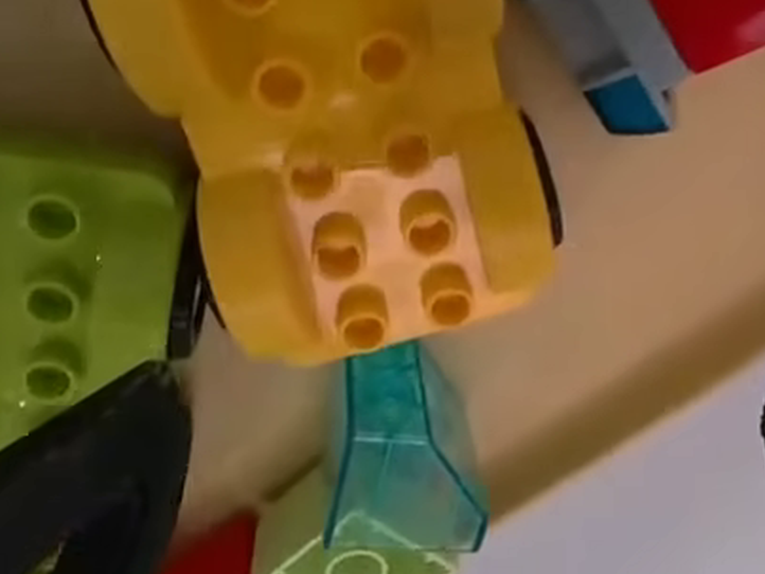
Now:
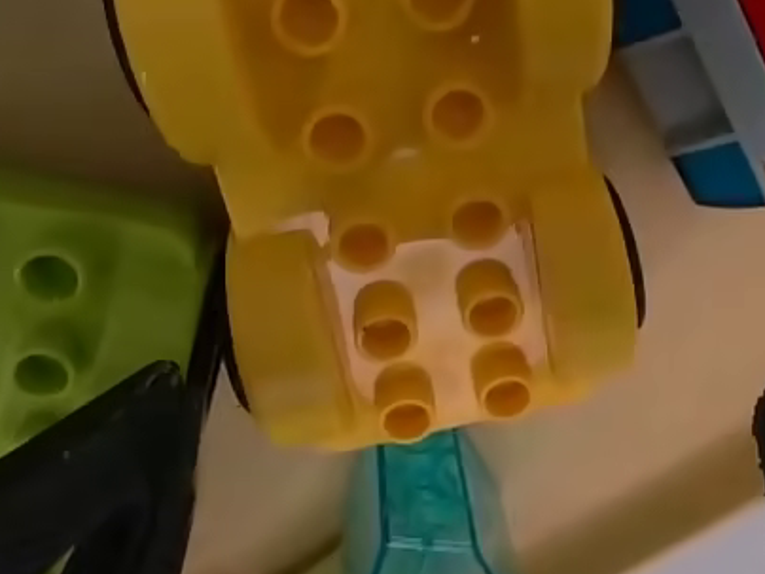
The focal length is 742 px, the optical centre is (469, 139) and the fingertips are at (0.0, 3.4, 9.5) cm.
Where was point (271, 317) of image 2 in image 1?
[239, 245]
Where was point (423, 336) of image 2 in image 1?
[372, 257]
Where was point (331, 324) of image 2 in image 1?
[292, 251]
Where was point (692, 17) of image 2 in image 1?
out of view
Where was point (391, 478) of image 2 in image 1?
[357, 388]
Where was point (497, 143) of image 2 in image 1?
[419, 84]
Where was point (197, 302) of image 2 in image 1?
[178, 238]
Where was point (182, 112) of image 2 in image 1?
[149, 72]
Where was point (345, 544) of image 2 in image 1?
[325, 456]
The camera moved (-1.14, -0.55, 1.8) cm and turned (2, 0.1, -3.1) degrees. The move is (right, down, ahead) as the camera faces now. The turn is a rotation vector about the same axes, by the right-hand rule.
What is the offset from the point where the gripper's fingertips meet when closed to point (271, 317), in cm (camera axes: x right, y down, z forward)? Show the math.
Same point in image 1: (239, 245)
Lens distortion: small
Corrected for the turn = (239, 245) rotated by (-2, -0.1, 3.1) degrees = (230, 259)
Disparity in y = 259 - 317 = -58 px
Pixels from centre = 259 - 139 = 120 px
Depth = (focal length * move down - pixels from centre * move ahead) / disparity = (742 * (-0.55) - 120 * 1.8) / (-58) = (-408.1 - 216) / (-58) = -624.1 / (-58) = 10.8 cm
Right of the camera = (x - centre x) * depth / focal length = (271 - 469) * 10.8 / 742 = -2.9 cm
Down from the camera = (y - centre y) * depth / focal length = (317 - 139) * 10.8 / 742 = 2.6 cm
From the fingertips = (right, down, depth) - fingertips = (-2.9, 2.6, 10.8) - (0.0, 3.4, 9.5) = (-2.9, -0.8, 1.3) cm
Between the fingers? no
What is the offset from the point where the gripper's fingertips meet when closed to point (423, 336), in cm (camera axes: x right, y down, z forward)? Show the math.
Same point in image 1: (372, 257)
Lens distortion: small
Corrected for the turn = (372, 257) rotated by (-2, -0.1, 3.1) degrees = (363, 278)
Disparity in x = 363 - 423 = -60 px
Pixels from centre = 363 - 469 = -106 px
Depth = (focal length * move right - pixels from centre * move ahead) / disparity = (742 * (-1.14) - (-106) * 1.8) / (-60) = (-845.88 - (-190.8)) / (-60) = -655.08 / (-60) = 10.9 cm
Right of the camera = (x - centre x) * depth / focal length = (423 - 469) * 10.9 / 742 = -0.7 cm
Down from the camera = (y - centre y) * depth / focal length = (336 - 139) * 10.9 / 742 = 2.9 cm
From the fingertips = (right, down, depth) - fingertips = (-0.7, 2.9, 10.9) - (0.0, 3.4, 9.5) = (-0.7, -0.5, 1.4) cm
Between the fingers? no
